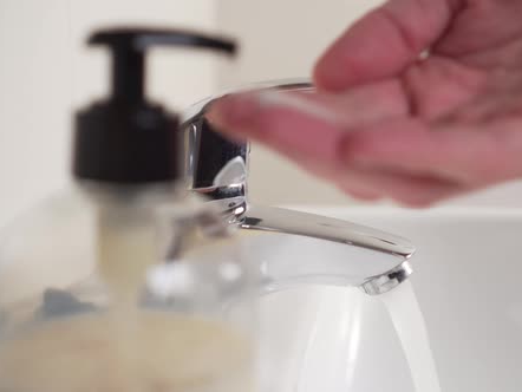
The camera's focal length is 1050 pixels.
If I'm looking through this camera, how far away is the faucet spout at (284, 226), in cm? Relative to the camera, the faucet spout at (284, 226) sits at a depth of 52.7 cm.
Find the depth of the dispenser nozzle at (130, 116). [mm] In this image, the depth of the dispenser nozzle at (130, 116) is roughly 319 mm.
